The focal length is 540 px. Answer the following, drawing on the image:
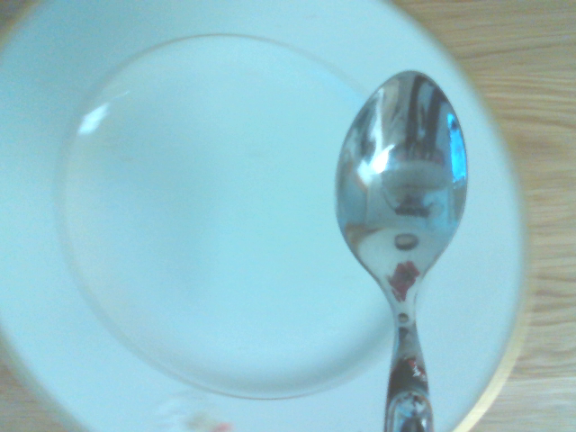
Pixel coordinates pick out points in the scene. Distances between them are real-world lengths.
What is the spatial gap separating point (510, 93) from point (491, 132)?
0.84 inches

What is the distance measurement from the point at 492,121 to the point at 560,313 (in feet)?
0.29

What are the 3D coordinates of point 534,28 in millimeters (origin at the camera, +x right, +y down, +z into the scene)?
(108, -81, 243)

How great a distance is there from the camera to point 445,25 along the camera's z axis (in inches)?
9.56

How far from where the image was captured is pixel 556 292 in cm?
24.0

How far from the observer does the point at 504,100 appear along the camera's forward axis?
242mm

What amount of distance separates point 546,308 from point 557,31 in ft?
0.40

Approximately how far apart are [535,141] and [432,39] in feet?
0.21

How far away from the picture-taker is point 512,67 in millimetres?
242

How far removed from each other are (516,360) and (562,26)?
0.15 metres

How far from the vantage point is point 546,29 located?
243mm

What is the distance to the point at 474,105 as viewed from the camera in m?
0.24

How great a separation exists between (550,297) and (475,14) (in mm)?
128

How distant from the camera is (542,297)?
240mm

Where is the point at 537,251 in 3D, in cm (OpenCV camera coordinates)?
(10.8, 1.8, 24.0)

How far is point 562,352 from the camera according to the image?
0.24 metres

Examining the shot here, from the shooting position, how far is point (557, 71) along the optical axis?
0.24 m

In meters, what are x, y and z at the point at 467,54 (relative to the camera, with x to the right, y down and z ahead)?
(0.079, -0.069, 0.242)
